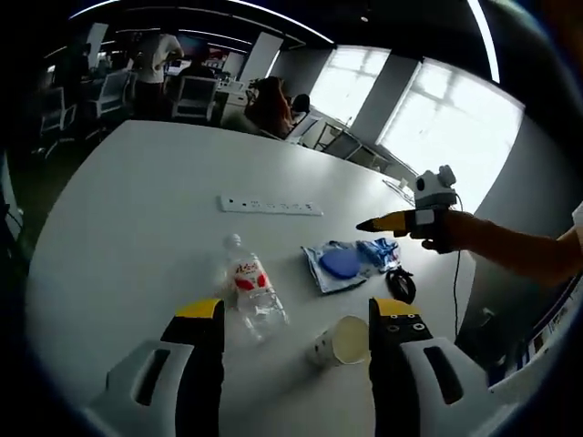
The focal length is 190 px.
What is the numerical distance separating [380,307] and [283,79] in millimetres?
6384

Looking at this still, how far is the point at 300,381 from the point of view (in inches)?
7.74

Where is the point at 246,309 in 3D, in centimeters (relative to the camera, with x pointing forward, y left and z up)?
(23.3, 6.8, -12.5)

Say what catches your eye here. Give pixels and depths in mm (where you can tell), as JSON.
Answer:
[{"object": "white power strip", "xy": [270, 207], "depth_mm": 489}, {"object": "clear water bottle", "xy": [253, 290]}, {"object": "white table", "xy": [137, 209], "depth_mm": 290}, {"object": "paper cup", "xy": [339, 340], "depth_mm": 203}, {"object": "blue tissue pack", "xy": [379, 252], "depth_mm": 489}]

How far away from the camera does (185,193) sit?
392mm

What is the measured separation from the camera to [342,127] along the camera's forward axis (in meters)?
3.127

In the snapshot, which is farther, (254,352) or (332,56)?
(332,56)

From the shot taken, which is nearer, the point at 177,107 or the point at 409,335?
the point at 409,335

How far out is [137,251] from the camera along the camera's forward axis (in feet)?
0.769

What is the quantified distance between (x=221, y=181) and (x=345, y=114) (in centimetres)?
342.2

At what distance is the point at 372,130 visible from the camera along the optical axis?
2641mm

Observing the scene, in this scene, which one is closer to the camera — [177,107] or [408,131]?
[177,107]

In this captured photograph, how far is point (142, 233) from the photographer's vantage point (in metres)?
0.263

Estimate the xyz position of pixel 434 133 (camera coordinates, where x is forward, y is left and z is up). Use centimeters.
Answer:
(187.9, -181.7, 110.9)

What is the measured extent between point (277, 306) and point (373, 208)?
0.685m

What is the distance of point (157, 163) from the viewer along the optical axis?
42.2 cm

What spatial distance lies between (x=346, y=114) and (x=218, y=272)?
11.969 feet

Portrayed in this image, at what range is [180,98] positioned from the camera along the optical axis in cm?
160.8
